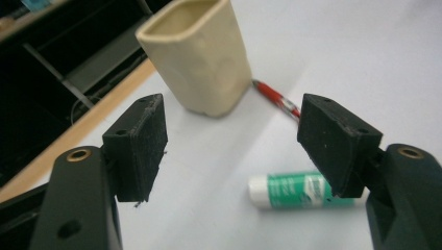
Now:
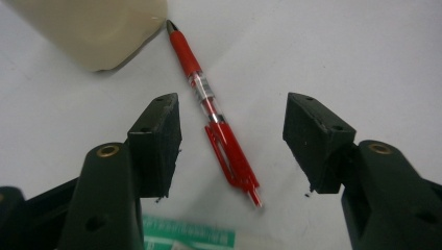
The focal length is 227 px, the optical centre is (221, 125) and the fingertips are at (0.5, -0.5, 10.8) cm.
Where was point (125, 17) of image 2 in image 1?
[235, 77]
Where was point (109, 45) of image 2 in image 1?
[228, 94]
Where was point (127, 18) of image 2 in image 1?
[236, 77]
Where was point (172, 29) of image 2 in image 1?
[257, 83]
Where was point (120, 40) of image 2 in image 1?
[233, 91]
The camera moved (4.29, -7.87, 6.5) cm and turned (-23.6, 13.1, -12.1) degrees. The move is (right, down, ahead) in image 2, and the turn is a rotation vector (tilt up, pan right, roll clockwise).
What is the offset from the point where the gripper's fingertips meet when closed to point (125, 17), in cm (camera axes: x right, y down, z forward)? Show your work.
In image 1: (235, 77)
Lens distortion: small
Corrected for the turn = (235, 77) rotated by (23.6, -13.1, 12.1) degrees = (203, -38)
Parallax in x = 203 - 125 = 78 px
Pixels from centre = 203 - 221 = -18 px
Depth = (focal length * move right - pixels from centre * move ahead) / parallax = (227 * 4.29 - (-18) * 6.5) / 78 = (973.83 - (-117)) / 78 = 1090.83 / 78 = 14.0 cm
Right of the camera ≈ -6.0 cm
Down from the camera ≈ -6.8 cm
Offset = (right, down, depth) - fingertips = (-6.0, -6.8, 14.0) - (0.5, -0.5, 10.8) = (-6.5, -6.3, 3.2) cm
Would closing now pinch that exact spot? no
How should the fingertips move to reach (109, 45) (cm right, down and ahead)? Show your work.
In image 1: (228, 94)
Lens distortion: small
Corrected for the turn = (228, 94) rotated by (23.6, -13.1, 12.1) degrees = (191, -18)
Parallax in x = 191 - 109 = 82 px
Pixels from centre = 191 - 221 = -30 px
Depth = (focal length * move right - pixels from centre * move ahead) / parallax = (227 * 4.29 - (-30) * 6.5) / 82 = (973.83 - (-195)) / 82 = 1168.83 / 82 = 14.3 cm
Right of the camera = (x - centre x) * depth / focal length = (109 - 221) * 14.3 / 227 = -7.1 cm
Down from the camera = (y - centre y) * depth / focal length = (45 - 125) * 14.3 / 227 = -5.0 cm
Offset = (right, down, depth) - fingertips = (-7.1, -5.0, 14.3) - (0.5, -0.5, 10.8) = (-7.6, -4.5, 3.5) cm
Would closing now pinch that exact spot? no
